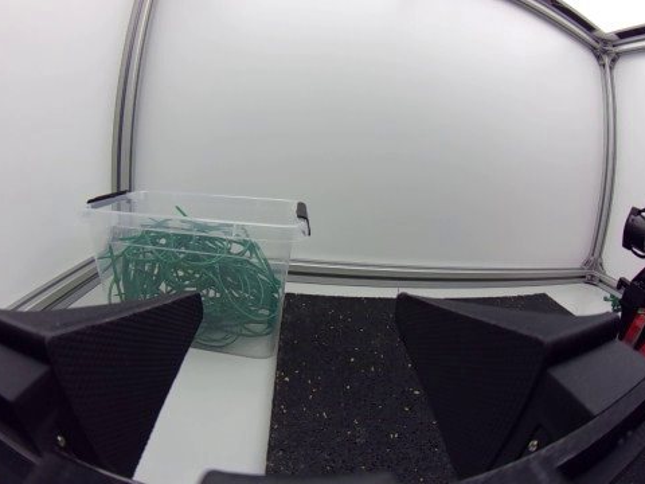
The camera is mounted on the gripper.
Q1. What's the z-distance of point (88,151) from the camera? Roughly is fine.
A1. The camera sees point (88,151) at a depth of 42 cm.

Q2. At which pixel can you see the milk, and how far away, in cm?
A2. This photo doesn't show any milk.

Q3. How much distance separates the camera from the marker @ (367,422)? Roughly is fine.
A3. No marker in view, so I can't say.

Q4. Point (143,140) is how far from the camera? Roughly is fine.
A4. The camera is separated from point (143,140) by 55 cm.

